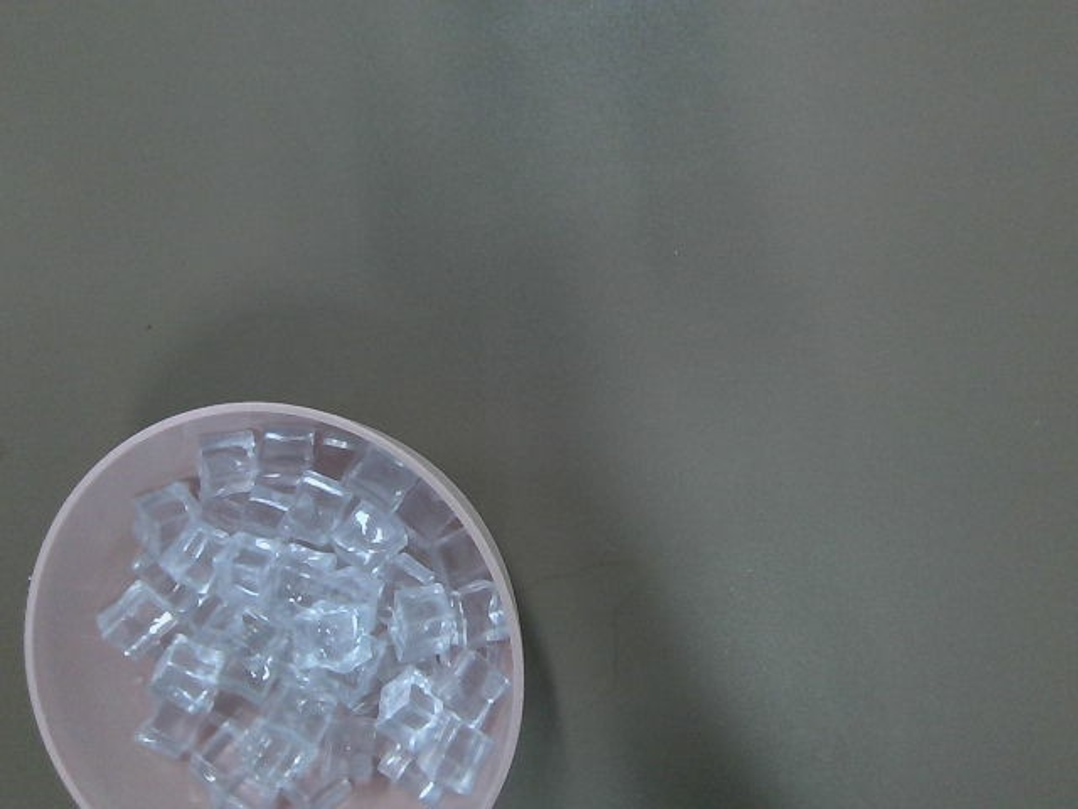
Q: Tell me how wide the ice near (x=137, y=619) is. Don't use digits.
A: twenty-six millimetres
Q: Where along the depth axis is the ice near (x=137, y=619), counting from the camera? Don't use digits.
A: three hundred thirty-eight millimetres
